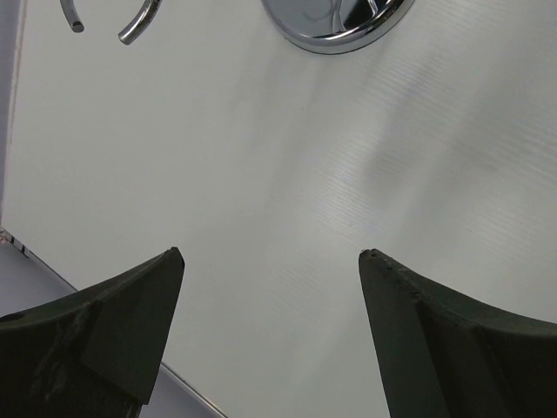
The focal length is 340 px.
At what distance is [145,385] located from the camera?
126 millimetres

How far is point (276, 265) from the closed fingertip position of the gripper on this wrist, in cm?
23.4

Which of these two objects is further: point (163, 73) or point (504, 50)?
point (163, 73)

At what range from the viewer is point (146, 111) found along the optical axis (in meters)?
0.406

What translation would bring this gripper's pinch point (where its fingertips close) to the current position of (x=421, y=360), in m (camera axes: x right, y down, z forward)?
(0.040, 0.016, -0.068)

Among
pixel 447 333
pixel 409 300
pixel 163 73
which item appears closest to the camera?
pixel 447 333

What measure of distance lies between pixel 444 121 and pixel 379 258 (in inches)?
8.42

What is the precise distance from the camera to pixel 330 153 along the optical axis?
1.079ft

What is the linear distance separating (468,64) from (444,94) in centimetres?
2.7

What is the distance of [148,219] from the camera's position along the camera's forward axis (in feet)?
1.450

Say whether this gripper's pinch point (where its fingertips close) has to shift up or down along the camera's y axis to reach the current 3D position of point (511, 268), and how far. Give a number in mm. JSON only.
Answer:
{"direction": "down", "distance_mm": 29}

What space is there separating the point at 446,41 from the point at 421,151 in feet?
0.292

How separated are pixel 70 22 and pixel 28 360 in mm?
107

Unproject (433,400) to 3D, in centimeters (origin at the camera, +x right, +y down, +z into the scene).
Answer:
(3.4, 4.2, 7.6)

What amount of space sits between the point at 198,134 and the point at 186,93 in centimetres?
4.7

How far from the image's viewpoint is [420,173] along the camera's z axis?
11.83 inches

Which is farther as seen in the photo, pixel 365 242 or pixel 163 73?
pixel 163 73

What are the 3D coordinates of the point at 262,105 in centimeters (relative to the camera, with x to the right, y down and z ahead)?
(-1.9, -10.9, 34.6)

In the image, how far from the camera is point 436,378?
73 mm

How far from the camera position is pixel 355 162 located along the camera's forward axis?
32.1 centimetres

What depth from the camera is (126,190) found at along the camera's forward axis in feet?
1.463

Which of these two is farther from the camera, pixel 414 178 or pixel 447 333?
pixel 414 178

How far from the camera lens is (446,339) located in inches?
2.66

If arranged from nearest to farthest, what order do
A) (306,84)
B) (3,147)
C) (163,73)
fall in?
(306,84)
(163,73)
(3,147)

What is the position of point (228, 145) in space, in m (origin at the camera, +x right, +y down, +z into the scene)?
(-0.057, -0.073, 0.371)

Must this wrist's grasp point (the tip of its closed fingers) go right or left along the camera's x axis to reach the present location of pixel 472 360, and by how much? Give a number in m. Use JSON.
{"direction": "right", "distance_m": 0.039}

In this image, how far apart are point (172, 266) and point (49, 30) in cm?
46.5
